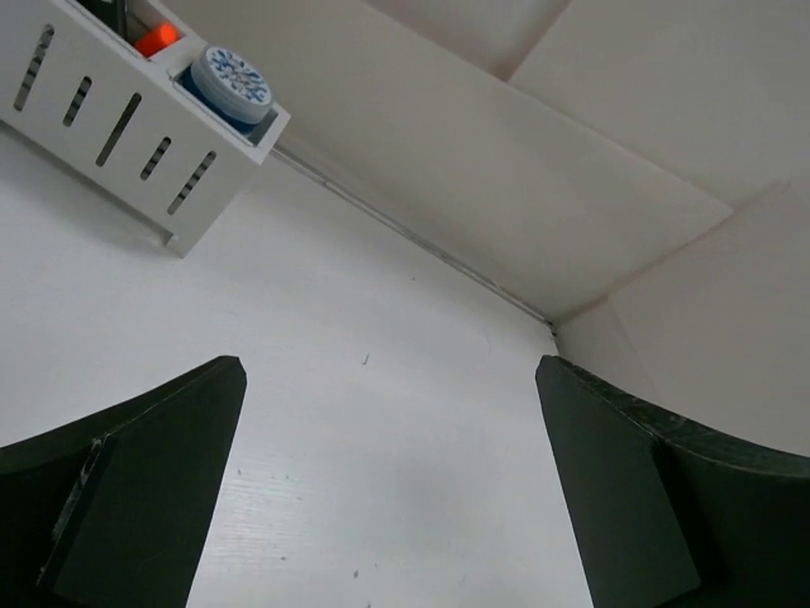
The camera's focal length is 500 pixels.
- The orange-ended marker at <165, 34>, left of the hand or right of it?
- left
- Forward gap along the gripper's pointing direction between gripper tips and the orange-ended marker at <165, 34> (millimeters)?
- 341mm
